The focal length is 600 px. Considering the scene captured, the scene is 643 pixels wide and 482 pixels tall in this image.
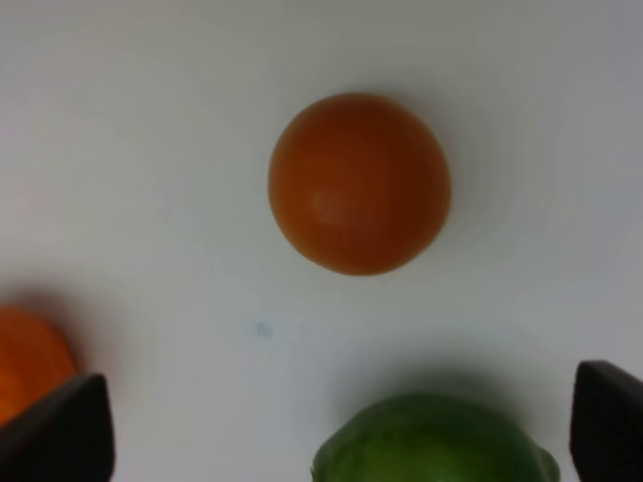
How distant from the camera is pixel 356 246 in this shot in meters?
0.201

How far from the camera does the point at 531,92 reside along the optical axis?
0.230 metres

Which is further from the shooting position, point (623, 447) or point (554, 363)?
point (554, 363)

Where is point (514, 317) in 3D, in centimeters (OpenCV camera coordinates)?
(7.7, 2.9, 24.2)

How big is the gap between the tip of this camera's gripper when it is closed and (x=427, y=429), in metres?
0.097

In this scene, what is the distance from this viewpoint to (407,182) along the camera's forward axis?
0.198m

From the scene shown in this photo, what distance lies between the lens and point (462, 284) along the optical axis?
0.243 m

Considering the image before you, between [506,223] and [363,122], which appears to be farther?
[506,223]

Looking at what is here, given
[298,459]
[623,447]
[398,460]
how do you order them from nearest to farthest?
[623,447] < [398,460] < [298,459]

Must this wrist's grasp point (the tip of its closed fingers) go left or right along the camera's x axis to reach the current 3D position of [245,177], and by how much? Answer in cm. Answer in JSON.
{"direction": "left", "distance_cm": 3.6}

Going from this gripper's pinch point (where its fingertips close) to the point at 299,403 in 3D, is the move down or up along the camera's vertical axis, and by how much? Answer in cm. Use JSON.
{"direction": "down", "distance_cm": 3.7}

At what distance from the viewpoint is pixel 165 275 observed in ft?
0.861

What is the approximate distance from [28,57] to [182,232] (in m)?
0.098

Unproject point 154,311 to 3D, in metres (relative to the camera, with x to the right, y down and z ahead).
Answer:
(-0.073, 0.029, 0.266)

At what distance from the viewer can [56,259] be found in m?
0.269

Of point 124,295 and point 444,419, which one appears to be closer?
point 444,419

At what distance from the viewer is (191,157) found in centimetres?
25.4

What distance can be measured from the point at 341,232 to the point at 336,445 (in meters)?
0.080

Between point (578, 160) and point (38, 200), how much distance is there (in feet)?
0.733

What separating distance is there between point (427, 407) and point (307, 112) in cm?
11.6

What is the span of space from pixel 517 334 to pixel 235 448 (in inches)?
5.14

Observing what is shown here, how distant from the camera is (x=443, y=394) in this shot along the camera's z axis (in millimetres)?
246

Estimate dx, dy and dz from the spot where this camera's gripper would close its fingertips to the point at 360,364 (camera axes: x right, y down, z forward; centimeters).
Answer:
(1.2, 1.9, 13.5)

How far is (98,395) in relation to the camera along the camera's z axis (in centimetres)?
11.4

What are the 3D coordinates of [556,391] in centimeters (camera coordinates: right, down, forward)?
(9.4, 5.8, 24.4)

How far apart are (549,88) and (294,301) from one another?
130 millimetres

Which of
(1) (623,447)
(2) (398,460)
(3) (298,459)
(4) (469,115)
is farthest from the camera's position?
(3) (298,459)
